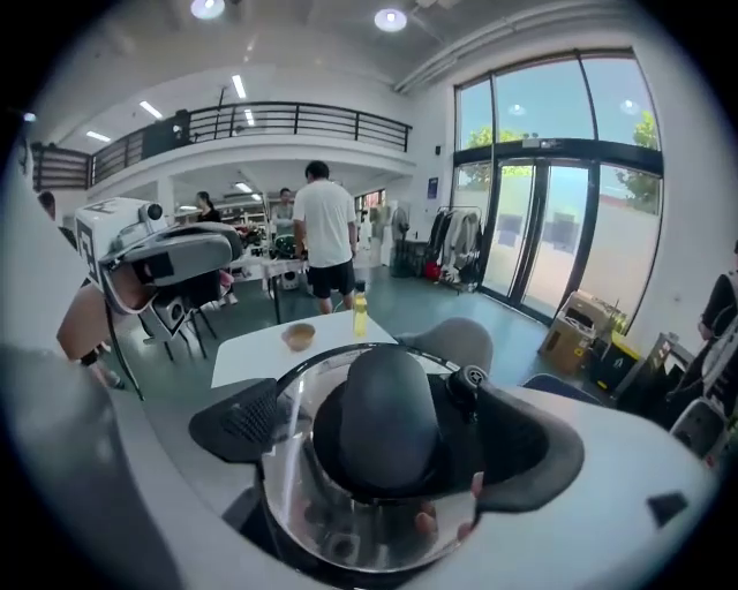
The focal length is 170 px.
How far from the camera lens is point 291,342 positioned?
2.023 feet

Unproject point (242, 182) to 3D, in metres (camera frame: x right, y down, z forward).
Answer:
(-4.334, -3.883, 4.397)

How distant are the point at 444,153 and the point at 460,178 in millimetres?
687

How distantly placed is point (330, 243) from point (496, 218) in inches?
133.88

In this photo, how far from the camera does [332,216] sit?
137.3 cm

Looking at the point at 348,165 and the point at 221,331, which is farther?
the point at 348,165

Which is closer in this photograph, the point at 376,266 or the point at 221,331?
the point at 221,331

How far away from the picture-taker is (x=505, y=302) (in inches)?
119.67

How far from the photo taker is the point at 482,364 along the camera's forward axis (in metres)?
0.631

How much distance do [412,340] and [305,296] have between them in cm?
251.6

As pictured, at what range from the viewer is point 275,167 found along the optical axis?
3616 mm

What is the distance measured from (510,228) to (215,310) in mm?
5573

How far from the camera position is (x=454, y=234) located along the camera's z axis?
317.4 cm

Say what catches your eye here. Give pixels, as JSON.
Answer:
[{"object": "knob", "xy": [386, 416]}]

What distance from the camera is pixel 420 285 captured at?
390.9 centimetres

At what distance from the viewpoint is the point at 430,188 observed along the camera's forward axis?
3861 millimetres

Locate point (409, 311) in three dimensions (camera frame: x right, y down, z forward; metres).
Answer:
(0.608, 0.215, 2.770)

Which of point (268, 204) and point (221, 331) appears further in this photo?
point (268, 204)
